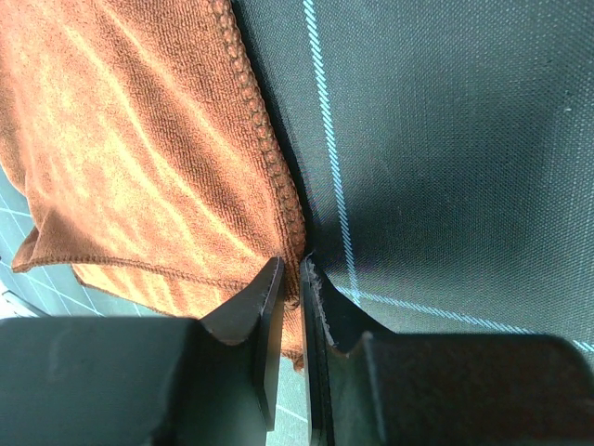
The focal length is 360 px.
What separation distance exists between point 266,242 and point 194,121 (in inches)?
2.29

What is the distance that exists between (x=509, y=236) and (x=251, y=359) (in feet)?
0.261

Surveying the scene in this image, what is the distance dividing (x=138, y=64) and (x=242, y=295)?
0.367 ft

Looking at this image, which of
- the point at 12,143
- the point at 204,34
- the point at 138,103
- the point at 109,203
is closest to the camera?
the point at 204,34

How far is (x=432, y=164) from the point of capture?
0.345 feet

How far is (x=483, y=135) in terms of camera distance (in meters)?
0.094

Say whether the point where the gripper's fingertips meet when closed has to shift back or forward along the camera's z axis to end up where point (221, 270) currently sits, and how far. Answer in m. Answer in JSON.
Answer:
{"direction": "forward", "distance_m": 0.038}

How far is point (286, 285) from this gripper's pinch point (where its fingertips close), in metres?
0.014

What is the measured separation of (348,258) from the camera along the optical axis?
0.461 ft

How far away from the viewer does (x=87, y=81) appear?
0.177 meters

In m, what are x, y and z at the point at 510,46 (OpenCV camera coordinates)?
(0.049, -0.040, 0.082)

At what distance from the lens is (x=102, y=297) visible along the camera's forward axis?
346 millimetres

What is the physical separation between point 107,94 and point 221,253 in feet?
0.306

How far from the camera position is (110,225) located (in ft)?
0.765

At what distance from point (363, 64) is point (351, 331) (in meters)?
0.073

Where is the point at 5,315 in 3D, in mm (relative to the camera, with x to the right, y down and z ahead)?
(-582, 184, 714)

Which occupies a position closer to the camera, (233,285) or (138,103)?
(138,103)

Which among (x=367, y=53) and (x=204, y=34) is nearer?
(x=367, y=53)

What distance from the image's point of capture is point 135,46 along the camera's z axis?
5.74 inches

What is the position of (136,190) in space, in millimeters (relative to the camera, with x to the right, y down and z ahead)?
(-87, -17, 195)

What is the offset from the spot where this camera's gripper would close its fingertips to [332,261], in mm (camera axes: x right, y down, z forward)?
(17, -2, -3)

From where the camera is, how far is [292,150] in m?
0.133

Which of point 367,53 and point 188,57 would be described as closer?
point 367,53

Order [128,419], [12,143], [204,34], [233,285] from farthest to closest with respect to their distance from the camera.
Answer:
[12,143]
[233,285]
[204,34]
[128,419]

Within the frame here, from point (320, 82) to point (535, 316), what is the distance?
0.316 feet

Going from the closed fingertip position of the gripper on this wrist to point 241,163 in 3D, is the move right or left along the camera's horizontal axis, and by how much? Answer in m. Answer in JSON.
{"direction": "left", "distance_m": 0.019}

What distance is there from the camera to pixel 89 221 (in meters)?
0.249
